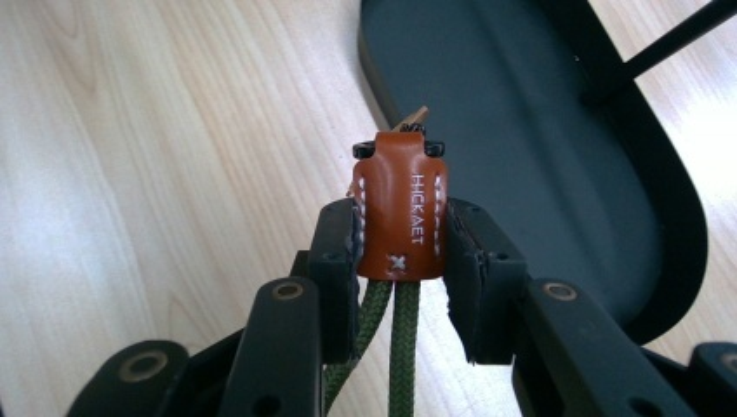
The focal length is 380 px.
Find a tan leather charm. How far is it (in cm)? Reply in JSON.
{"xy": [400, 178], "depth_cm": 8.9}
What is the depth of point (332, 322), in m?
0.075
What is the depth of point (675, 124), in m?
0.276
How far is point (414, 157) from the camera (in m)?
0.089
